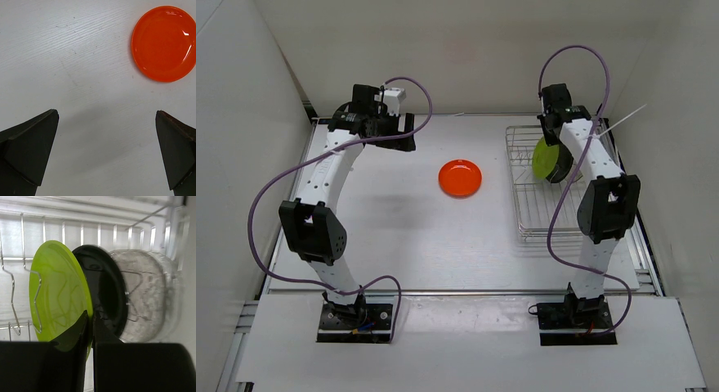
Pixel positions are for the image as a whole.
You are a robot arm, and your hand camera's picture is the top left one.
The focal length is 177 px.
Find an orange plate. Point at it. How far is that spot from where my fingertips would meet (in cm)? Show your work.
Where the fingertips would meet: pixel (105, 114), depth ≈ 14.9 cm
Orange plate: pixel (166, 43), depth ≈ 36.4 cm
Ahead = object depth − fingertip depth = 36.4 − 14.9 = 21.5 cm
Right of the fingertips ≈ 11.7 cm
Down from the fingertips ≈ -12.1 cm
Straight-line distance = √(ahead² + right² + down²) = √(21.5² + 11.7² + (-12.1)²) = 27.3 cm
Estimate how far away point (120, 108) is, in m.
0.374
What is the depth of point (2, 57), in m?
0.326
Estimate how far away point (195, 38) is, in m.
0.366
